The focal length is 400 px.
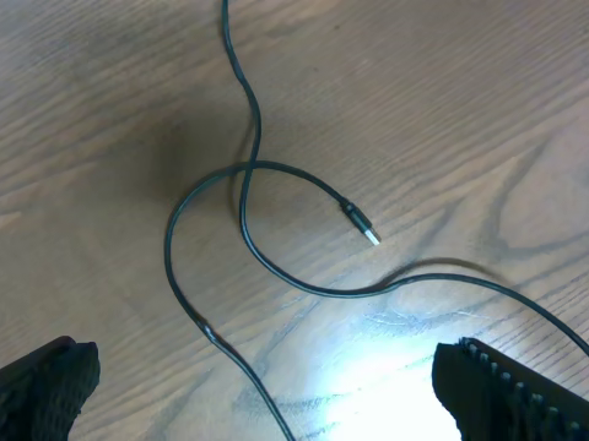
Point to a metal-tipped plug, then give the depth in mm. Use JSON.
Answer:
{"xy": [365, 229], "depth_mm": 298}

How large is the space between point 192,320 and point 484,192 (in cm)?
23.6

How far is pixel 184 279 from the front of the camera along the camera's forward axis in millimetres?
295

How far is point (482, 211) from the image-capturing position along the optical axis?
302 mm

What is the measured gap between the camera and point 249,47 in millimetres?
316

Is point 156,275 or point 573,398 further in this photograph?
point 156,275

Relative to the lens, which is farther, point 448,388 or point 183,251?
point 183,251

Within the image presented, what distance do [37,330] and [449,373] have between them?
0.30m

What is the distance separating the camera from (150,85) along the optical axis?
1.025 feet

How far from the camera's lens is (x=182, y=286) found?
0.29 metres

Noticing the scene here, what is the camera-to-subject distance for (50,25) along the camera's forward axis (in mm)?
318

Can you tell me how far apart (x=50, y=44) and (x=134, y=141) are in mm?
114

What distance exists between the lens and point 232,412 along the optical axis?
285 mm

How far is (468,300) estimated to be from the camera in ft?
0.97

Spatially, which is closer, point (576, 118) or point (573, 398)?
point (573, 398)

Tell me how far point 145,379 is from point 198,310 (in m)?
0.06

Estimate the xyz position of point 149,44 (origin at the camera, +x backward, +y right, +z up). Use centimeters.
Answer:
(-31.6, -11.9, 14.4)

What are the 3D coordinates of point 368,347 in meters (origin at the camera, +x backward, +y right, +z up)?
(-0.291, 0.053, -0.092)
